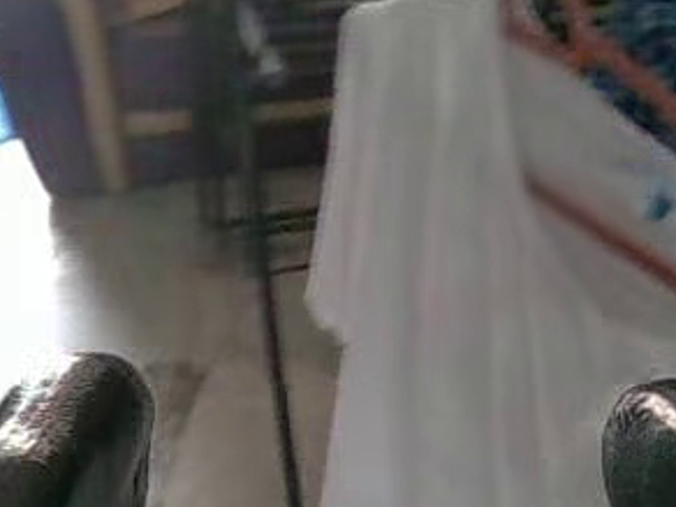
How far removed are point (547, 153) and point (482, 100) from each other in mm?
50

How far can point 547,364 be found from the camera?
51.4 centimetres

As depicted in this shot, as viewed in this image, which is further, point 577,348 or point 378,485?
point 378,485

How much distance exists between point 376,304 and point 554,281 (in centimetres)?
19.9

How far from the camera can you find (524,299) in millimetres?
520

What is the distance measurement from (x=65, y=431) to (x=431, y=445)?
604 millimetres

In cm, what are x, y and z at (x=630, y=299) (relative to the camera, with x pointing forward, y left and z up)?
(44.5, -13.8, -2.2)

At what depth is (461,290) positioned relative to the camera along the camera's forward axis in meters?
0.571

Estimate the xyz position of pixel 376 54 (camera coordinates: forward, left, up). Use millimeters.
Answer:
(601, -24, 122)

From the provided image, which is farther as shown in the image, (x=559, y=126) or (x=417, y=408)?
(x=417, y=408)

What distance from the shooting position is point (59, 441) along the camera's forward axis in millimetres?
78

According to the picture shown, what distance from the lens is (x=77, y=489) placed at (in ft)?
0.243

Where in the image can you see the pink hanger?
[674, 109]

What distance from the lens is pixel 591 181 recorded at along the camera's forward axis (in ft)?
1.496

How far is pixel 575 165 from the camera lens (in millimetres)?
463

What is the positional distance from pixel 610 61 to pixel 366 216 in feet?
0.822

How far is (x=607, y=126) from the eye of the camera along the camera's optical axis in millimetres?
441
